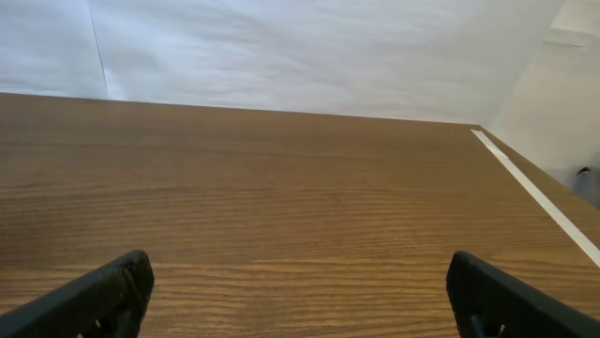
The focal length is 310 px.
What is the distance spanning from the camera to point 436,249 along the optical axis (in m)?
0.361

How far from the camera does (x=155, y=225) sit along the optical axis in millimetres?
332

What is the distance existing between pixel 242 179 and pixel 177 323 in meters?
0.208

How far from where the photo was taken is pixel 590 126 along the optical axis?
2.611 ft

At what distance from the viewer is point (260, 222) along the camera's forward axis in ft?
1.176

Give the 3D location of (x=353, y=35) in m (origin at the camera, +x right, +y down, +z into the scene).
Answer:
(0.102, -0.253, 0.565)

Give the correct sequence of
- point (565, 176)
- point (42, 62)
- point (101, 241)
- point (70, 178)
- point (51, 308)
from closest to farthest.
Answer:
1. point (51, 308)
2. point (101, 241)
3. point (70, 178)
4. point (42, 62)
5. point (565, 176)

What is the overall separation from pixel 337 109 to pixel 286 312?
467 millimetres

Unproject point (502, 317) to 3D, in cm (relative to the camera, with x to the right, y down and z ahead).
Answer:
(4.7, 3.4, 7.1)

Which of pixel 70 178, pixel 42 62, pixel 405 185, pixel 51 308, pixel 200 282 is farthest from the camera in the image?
pixel 42 62

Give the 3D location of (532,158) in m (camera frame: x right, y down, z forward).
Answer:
(0.643, -0.039, 0.839)

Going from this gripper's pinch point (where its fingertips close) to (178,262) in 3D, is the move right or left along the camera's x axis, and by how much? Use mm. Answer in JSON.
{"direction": "left", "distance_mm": 117}

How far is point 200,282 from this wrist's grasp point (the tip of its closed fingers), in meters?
0.218

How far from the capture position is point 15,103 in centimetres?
50.8

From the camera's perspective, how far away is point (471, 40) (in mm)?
604

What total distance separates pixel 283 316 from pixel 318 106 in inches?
18.11

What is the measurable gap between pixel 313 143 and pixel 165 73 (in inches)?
11.79

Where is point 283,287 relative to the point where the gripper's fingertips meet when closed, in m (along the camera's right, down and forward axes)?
(-0.015, 0.079, 0.192)

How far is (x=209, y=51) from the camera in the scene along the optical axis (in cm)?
54.6

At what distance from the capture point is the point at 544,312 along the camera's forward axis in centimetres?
6.2

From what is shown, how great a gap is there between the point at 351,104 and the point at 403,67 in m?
0.126

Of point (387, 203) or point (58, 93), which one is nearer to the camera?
point (387, 203)

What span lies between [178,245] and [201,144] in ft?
0.690

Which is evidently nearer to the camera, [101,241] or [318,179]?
[101,241]

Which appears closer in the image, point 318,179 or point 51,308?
point 51,308

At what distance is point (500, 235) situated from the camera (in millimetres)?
399

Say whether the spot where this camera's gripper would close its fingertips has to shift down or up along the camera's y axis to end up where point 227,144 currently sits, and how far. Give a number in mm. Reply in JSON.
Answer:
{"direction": "up", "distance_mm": 76}
